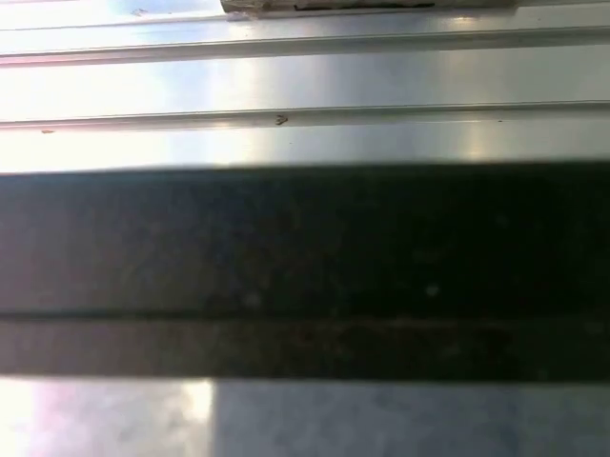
Estimate how far from the lens the surface at (163, 137) is. No need to be exact. Don't use digits.
two hundred ten millimetres
How far away does the surface at (294, 147) sit from the point where this was shot? No need to be exact. Don't use digits.
two hundred four millimetres
does the surface at (513, 48) sit further than 130 millimetres away from the lens
True or false?
true
